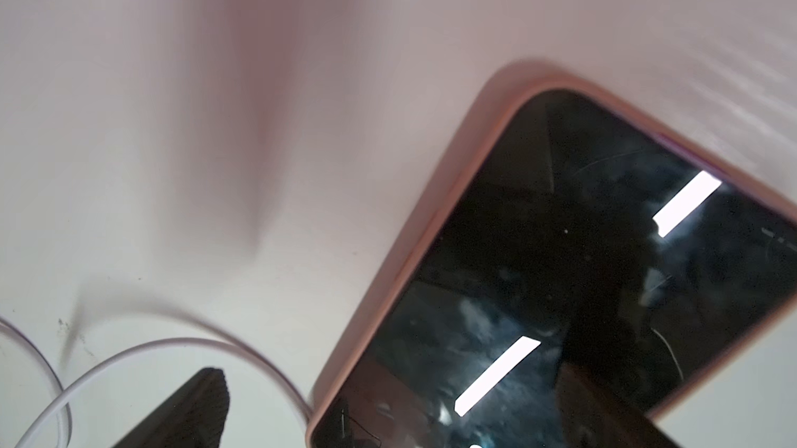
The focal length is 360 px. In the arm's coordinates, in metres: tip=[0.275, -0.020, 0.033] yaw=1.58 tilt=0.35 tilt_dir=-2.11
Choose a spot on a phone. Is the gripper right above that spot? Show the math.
Phone: at (609, 254)
Spot straight below the gripper: (405, 346)
Error right in the picture ≈ 0.051 m
Error up in the picture ≈ 0.037 m
Picture right, in the arm's axes = (cos(yaw), sin(yaw)) = (cos(1.58), sin(1.58)) = (-0.009, 1.000)
Picture up, in the arm's axes = (-sin(yaw), cos(yaw)) = (-1.000, -0.009)
Move = error right × picture right + error up × picture up = 0.051 × (-0.009, 1.000) + 0.037 × (-1.000, -0.009) = (-0.037, 0.051) m
Target = tip + move = (0.275, -0.020) + (-0.037, 0.051) = (0.238, 0.031) m
Distance to move = √((-0.037)² + 0.051²) = 0.063 m
Lined up (within 0.02 m)? 0.063 ≥ 0.02, so no
